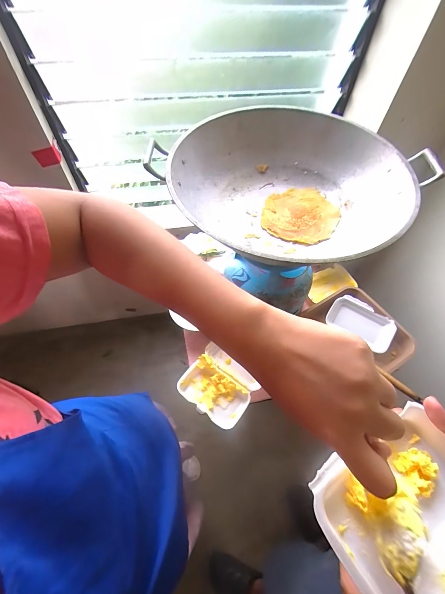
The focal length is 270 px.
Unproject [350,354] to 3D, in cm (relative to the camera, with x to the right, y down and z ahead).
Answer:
(8.6, 3.8, 18.4)

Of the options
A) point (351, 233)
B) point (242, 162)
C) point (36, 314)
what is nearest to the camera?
point (351, 233)

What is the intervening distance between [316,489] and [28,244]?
31.9 centimetres

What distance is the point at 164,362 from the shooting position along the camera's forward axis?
144.1cm

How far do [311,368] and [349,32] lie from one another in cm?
149.6

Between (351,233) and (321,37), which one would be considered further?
(321,37)

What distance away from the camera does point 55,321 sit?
1366 millimetres

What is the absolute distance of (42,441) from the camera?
20.3cm

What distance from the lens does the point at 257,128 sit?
25.90 inches

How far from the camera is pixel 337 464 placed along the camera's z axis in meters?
0.256

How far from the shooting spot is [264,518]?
1.060m

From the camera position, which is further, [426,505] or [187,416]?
[187,416]

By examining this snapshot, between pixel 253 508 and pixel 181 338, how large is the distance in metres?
0.801

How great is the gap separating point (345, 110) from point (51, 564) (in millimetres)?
1263

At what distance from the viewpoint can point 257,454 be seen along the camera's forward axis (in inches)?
46.42

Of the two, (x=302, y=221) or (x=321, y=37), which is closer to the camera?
(x=302, y=221)

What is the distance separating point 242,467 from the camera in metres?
1.167

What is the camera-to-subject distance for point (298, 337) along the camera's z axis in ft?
0.661

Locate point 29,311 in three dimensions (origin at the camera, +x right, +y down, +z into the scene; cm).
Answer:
(-87.7, 6.6, 124.0)

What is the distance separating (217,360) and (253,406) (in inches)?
24.77

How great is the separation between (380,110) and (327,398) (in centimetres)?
113.0

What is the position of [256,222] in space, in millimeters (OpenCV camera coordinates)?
(76, -167, 608)

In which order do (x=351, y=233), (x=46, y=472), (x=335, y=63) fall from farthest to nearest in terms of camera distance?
(x=335, y=63), (x=351, y=233), (x=46, y=472)
